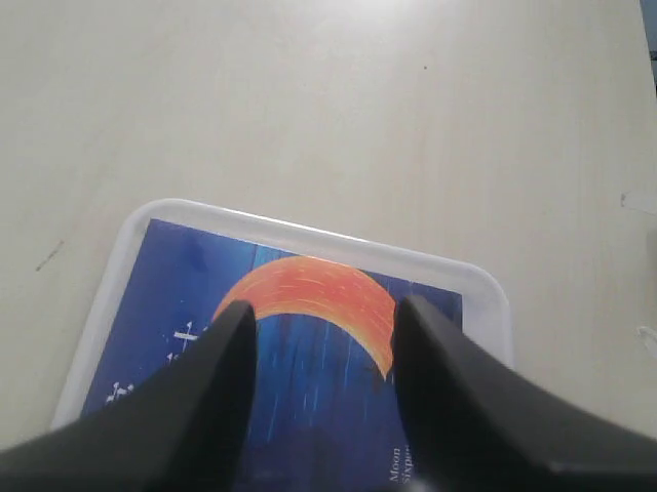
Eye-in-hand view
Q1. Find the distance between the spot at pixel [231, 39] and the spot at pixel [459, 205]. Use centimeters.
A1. 22.1

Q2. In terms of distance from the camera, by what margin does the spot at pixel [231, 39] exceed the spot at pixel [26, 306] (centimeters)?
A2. 11.7

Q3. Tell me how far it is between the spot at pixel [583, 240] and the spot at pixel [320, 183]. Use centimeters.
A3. 21.3

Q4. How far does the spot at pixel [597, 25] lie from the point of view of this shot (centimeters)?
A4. 53.0

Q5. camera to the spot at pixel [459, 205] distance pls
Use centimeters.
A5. 38.7

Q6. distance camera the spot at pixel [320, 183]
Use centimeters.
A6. 36.5

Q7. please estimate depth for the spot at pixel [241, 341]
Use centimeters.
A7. 9.9

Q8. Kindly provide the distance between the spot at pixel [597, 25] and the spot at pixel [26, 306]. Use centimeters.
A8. 57.1

